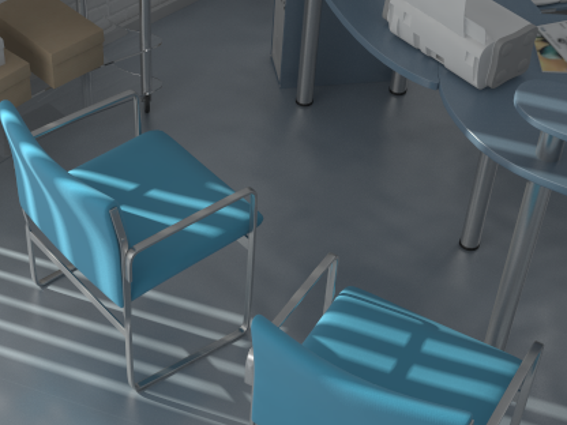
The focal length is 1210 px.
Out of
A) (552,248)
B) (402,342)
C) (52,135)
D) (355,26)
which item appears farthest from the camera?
(52,135)

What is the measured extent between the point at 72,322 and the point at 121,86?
979 mm

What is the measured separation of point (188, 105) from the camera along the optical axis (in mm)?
4194

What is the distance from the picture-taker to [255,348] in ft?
8.40

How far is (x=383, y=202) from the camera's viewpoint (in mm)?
3878

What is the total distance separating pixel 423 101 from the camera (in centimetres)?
428

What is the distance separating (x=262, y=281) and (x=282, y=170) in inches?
20.1

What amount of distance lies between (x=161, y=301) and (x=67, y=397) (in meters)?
0.43

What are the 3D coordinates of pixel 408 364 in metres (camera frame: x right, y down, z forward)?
(0.29, 0.36, 2.86)

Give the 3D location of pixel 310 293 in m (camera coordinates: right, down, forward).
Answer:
(0.08, 0.24, 3.56)

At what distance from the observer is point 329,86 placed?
4318mm

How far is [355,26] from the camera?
324cm

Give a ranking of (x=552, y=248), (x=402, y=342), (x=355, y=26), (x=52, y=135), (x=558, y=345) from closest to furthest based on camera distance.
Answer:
1. (x=402, y=342)
2. (x=355, y=26)
3. (x=558, y=345)
4. (x=552, y=248)
5. (x=52, y=135)

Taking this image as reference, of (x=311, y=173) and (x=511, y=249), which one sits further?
(x=311, y=173)

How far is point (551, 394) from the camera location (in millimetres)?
3339

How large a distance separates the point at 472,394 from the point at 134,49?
1724 millimetres

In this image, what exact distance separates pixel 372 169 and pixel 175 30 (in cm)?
103

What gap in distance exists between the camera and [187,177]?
3295 mm

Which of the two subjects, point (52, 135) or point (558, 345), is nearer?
point (558, 345)

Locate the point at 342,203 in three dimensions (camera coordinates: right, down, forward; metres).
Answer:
(0.18, -0.03, 3.86)

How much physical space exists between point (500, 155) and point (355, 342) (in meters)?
0.55

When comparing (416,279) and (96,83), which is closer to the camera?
(416,279)

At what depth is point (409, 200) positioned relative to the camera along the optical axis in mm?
3890
